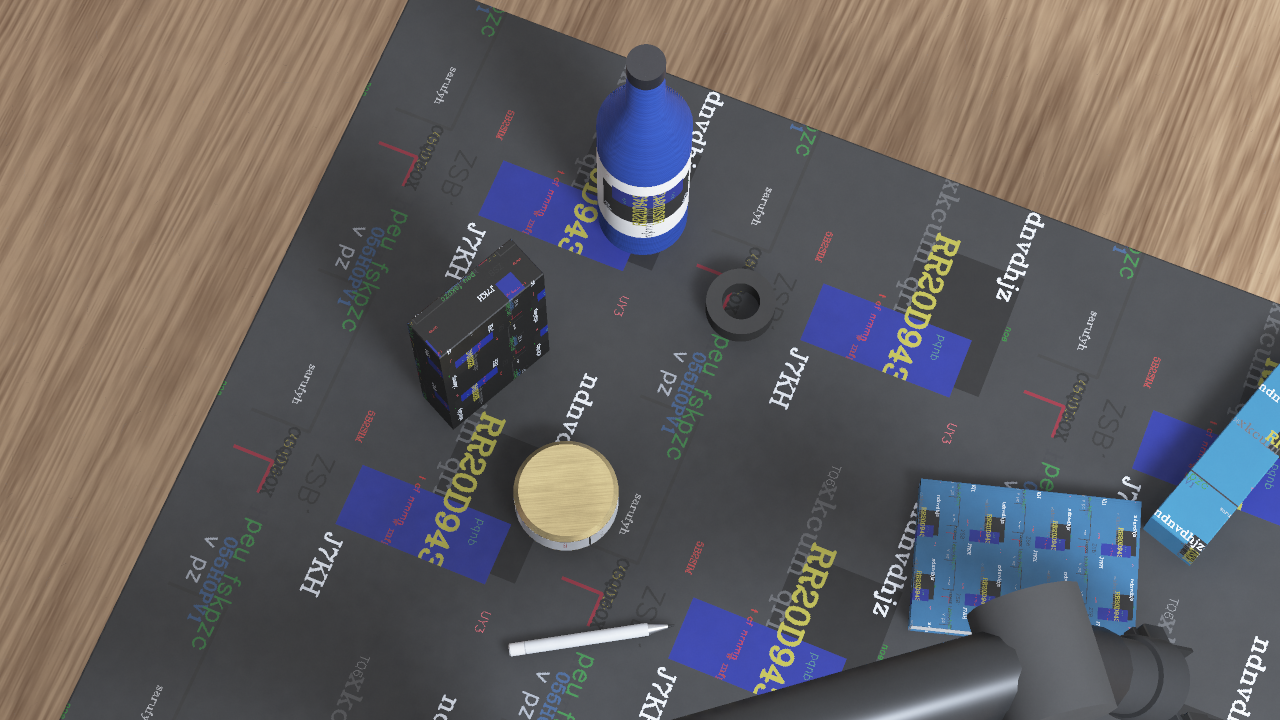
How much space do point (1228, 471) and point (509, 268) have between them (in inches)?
23.88

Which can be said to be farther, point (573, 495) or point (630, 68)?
point (573, 495)

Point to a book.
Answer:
(1020,551)

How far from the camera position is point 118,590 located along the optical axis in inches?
117.27

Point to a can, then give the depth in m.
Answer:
[566, 495], 2.192 m

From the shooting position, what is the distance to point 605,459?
220.5 cm

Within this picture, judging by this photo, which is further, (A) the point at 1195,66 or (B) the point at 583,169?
(A) the point at 1195,66

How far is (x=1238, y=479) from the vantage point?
7.210ft

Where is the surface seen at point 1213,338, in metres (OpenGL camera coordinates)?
(0.479, 0.018, -2.276)

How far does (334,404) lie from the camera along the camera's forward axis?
2252 millimetres

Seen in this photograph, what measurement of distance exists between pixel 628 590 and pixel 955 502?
275 mm

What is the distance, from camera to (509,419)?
224.9 cm

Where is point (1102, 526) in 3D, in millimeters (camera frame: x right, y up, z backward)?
(374, -135, -2204)

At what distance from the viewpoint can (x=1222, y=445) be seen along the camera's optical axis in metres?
2.207

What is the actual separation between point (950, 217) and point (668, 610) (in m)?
0.418

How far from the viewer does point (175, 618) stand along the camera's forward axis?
7.194ft

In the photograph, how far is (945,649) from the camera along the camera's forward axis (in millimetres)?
1900

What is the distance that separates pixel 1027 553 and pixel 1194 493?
0.468ft

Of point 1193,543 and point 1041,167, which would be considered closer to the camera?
point 1193,543
